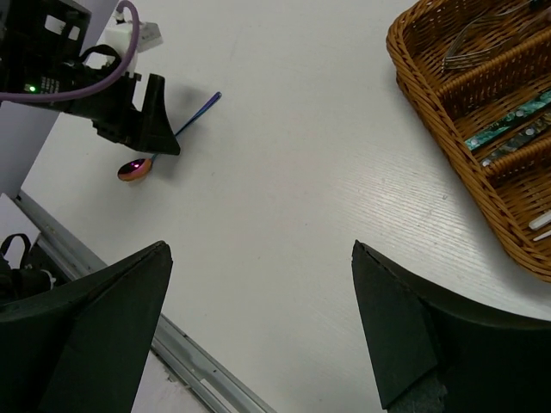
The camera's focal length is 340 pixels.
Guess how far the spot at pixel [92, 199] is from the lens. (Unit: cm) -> 59
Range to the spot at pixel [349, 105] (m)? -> 0.41
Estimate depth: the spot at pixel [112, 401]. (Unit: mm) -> 96
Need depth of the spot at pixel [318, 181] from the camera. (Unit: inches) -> 16
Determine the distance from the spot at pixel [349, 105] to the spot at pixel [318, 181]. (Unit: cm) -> 10
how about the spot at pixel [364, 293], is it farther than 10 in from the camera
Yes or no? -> no
